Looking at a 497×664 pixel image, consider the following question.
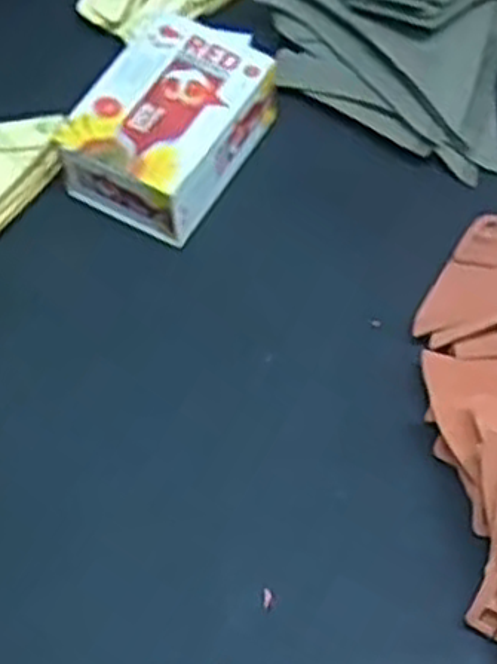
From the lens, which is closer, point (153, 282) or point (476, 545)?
point (476, 545)

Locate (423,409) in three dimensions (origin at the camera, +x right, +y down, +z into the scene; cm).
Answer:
(13.0, 5.7, 70.5)

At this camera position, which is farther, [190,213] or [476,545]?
[190,213]

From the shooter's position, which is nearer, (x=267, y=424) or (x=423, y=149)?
(x=267, y=424)

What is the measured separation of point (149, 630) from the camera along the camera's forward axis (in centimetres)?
64.2

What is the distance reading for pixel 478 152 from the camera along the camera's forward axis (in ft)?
2.677

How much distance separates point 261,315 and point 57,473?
199 millimetres

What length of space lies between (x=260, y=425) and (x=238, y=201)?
198 millimetres

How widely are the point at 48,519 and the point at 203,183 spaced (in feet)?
0.917

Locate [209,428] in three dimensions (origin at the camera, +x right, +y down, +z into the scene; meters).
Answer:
(-0.029, 0.073, 0.723)

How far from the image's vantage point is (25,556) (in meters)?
0.671

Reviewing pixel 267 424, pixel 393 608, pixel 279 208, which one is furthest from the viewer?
pixel 279 208

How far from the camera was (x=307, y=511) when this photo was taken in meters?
0.683

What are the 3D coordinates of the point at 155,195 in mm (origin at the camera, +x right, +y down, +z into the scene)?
(-69, -100, 751)

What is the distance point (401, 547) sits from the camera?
0.659 meters

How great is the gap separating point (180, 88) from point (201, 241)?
0.116m

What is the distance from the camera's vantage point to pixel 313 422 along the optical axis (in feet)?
2.354

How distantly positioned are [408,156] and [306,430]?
0.849 ft

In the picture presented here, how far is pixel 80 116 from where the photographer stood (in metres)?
0.775

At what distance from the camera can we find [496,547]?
61.4cm

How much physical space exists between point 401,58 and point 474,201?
13.0cm

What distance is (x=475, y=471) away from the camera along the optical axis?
659mm

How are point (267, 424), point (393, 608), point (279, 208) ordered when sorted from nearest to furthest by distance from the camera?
1. point (393, 608)
2. point (267, 424)
3. point (279, 208)
